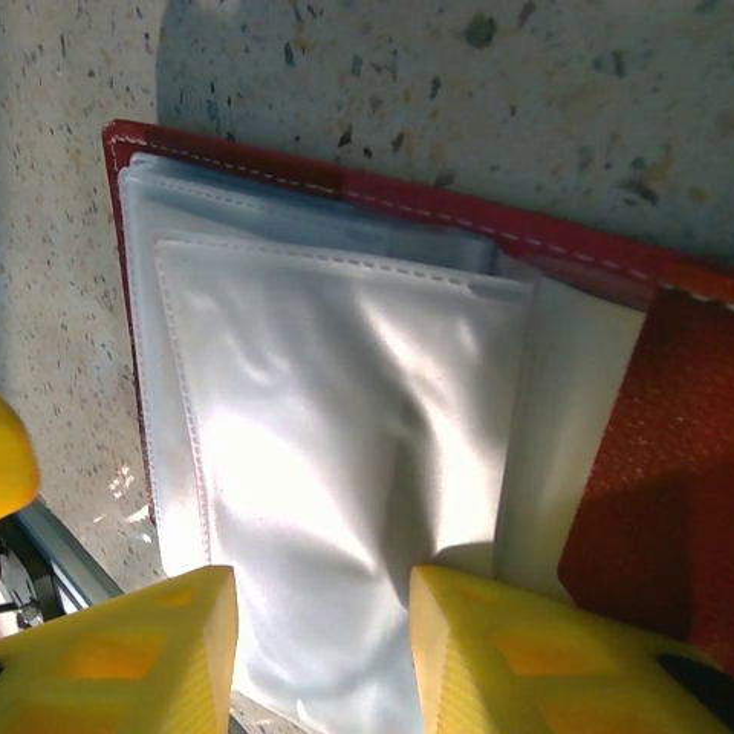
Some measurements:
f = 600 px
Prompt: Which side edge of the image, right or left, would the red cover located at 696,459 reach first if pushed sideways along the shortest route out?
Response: right

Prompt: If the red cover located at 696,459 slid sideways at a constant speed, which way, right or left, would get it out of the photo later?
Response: left

